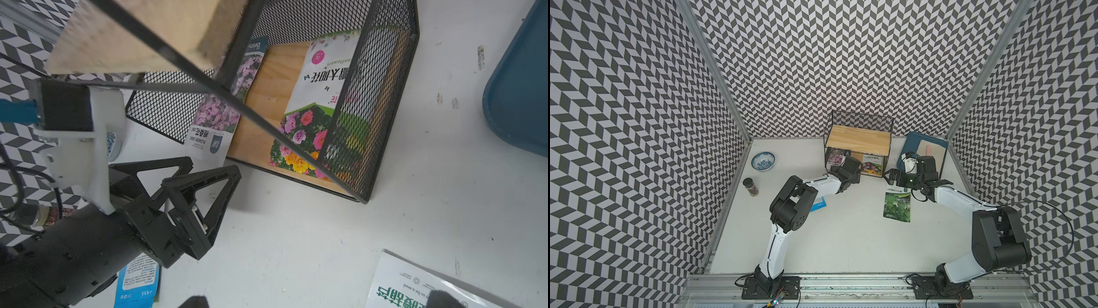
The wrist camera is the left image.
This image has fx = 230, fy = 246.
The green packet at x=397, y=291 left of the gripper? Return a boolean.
false
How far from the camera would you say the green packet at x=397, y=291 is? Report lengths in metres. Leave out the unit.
0.174
